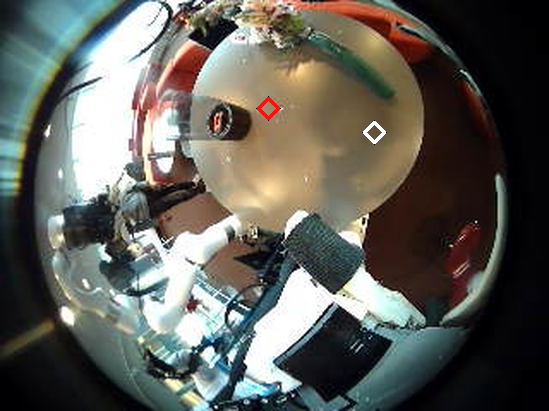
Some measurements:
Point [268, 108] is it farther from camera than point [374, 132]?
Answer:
Yep
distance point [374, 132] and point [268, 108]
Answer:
About 29.7 cm
